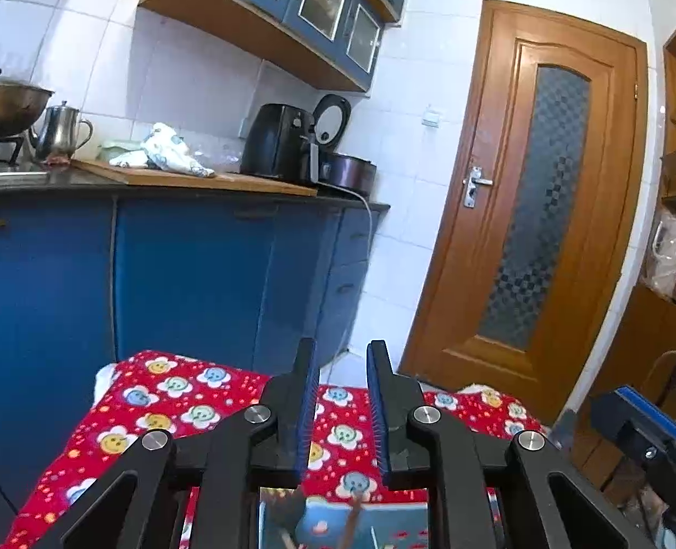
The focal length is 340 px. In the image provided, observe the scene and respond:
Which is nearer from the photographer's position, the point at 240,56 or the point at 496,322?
the point at 240,56

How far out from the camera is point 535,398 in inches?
52.25

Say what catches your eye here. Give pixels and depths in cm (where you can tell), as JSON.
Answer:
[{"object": "red flower-print cloth", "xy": [177, 401], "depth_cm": 33.1}, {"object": "glossy container", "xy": [343, 538]}]

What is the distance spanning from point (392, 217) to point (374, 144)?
365 mm

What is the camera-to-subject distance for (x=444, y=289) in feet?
4.79

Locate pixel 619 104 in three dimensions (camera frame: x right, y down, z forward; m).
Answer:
(1.232, -0.731, 0.958)

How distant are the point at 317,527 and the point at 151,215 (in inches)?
22.69

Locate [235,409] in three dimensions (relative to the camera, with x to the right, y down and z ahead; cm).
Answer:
(-11.5, 15.2, 35.0)

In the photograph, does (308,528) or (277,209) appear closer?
(308,528)

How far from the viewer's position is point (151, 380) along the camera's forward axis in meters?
0.35

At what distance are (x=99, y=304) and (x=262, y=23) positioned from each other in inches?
36.54

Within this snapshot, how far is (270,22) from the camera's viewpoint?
830 millimetres

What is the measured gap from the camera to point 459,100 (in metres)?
1.31

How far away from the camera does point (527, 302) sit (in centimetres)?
131.8

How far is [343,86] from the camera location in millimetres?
1463

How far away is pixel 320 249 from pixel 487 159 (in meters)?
0.82

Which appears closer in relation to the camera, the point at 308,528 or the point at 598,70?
the point at 308,528

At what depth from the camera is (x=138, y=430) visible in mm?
264
